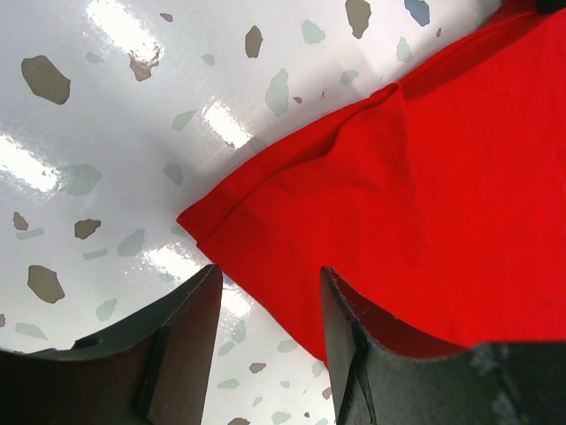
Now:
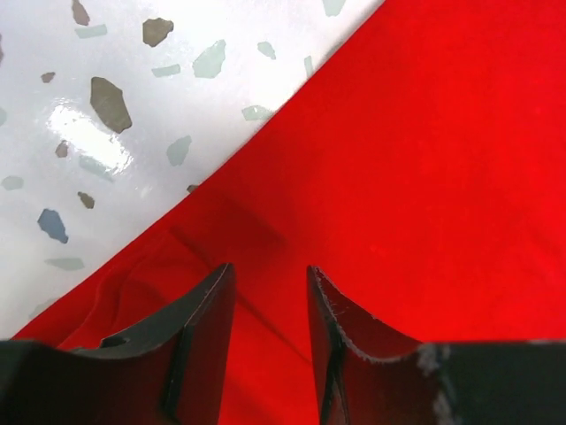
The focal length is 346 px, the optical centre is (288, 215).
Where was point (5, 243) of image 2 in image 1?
out of view
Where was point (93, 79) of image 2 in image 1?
[30, 267]
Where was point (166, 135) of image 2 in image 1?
[95, 299]
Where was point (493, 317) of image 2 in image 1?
hidden
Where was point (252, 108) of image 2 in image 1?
[168, 273]
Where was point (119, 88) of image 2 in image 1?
[54, 271]
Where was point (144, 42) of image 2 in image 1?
[76, 236]
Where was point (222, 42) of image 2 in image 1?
[141, 230]
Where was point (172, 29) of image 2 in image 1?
[99, 226]
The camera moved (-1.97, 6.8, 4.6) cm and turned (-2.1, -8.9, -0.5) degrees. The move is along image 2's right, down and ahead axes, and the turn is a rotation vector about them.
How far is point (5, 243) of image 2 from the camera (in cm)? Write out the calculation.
In image 1: out of view, so can't triangulate
Depth ≈ 14.1 cm
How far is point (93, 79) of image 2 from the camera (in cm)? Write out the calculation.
In image 1: (30, 267)
Lens distortion: small
Corrected for the turn = (30, 267) rotated by (2.1, 8.9, 0.5) degrees = (106, 248)
Parallax in y = 248 - 79 = 169 px
Pixels from centre = 248 - 215 = 33 px
Depth = (focal length × move down - pixels from centre × move ahead) / parallax = (346 × 6.8 - 33 × 4.6) / 169 = (2352.8 - 151.8) / 169 = 2201 / 169 = 13.0 cm
